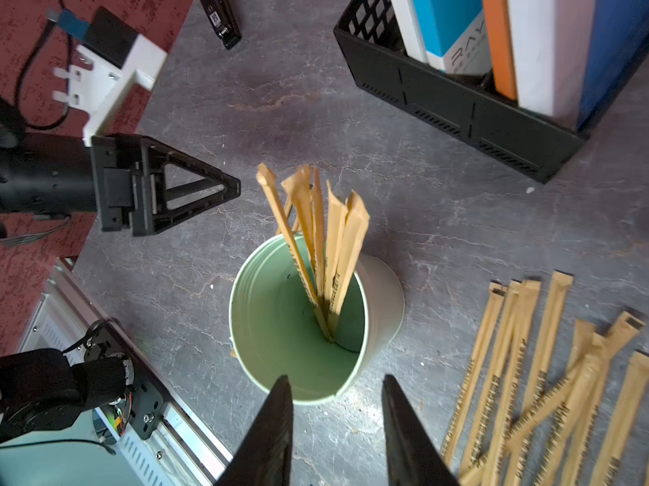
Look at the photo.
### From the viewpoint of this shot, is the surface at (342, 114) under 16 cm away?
no

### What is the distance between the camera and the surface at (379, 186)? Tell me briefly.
Roughly 33.4 cm from the viewpoint.

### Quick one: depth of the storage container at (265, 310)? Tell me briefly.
About 23.6 cm from the camera.

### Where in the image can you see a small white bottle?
This image doesn't seem to have a small white bottle in it.

